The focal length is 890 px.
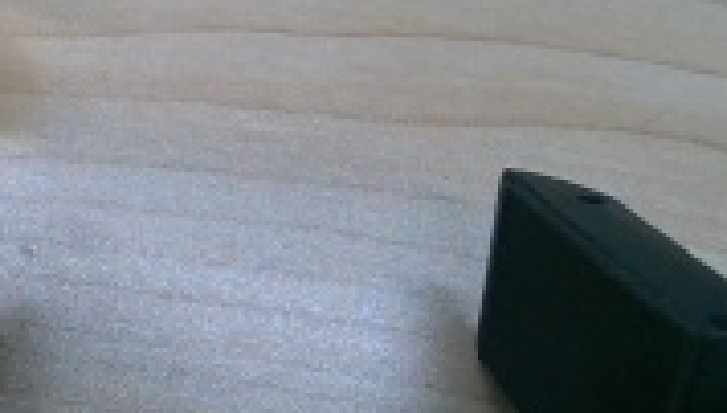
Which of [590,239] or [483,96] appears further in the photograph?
[483,96]

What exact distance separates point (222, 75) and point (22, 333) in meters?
0.047

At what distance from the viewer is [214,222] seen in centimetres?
11.7

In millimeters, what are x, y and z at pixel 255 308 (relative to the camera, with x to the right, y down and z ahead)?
(-14, 13, 113)

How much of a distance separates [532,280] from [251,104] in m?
0.052

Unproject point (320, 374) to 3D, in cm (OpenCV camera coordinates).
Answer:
(-0.6, 2.1, 11.1)

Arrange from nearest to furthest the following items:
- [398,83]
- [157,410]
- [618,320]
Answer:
[618,320] → [157,410] → [398,83]

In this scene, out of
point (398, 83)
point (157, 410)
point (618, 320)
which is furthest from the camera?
point (398, 83)

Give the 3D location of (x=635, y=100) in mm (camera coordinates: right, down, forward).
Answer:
(38, -15, 138)

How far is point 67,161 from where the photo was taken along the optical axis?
11.6 cm

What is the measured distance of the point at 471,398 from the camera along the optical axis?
0.372 ft

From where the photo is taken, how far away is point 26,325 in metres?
0.106

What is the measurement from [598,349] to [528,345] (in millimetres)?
11

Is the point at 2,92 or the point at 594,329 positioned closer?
the point at 594,329

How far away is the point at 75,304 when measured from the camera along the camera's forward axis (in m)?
0.108

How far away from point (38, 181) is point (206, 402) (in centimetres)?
3.7

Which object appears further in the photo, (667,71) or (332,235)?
(667,71)

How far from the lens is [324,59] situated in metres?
0.132

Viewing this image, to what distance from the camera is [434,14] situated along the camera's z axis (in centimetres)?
13.9

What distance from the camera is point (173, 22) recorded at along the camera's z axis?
0.129 m

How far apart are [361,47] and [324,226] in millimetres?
30

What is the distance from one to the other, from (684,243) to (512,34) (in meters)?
0.038

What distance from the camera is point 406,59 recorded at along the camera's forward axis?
0.135 metres
